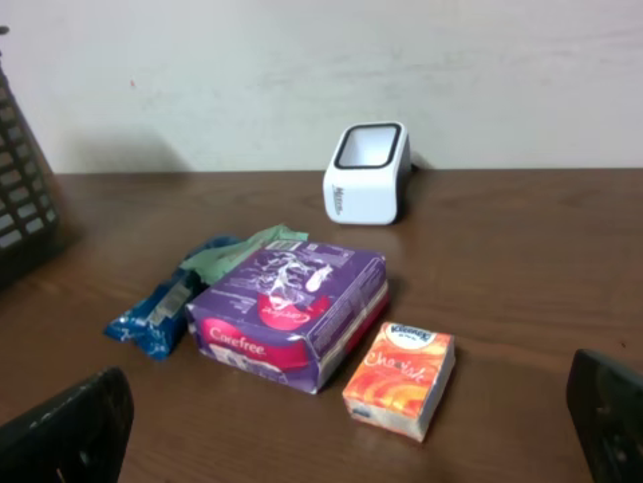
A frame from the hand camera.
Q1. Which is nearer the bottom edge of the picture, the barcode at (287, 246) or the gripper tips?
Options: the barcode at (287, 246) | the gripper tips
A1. the gripper tips

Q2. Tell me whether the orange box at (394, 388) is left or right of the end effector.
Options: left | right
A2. right

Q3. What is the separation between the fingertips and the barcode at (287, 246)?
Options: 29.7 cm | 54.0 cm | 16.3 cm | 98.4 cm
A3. 29.7 cm

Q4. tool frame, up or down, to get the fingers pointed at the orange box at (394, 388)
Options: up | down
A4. down

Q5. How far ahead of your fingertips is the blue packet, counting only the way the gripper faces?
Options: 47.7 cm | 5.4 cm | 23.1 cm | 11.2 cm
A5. 23.1 cm

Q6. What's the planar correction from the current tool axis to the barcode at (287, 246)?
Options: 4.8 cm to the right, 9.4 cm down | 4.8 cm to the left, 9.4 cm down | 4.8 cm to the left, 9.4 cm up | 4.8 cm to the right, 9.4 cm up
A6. 4.8 cm to the left, 9.4 cm down

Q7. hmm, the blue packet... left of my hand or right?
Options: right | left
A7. left

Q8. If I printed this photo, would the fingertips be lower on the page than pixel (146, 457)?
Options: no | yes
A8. no

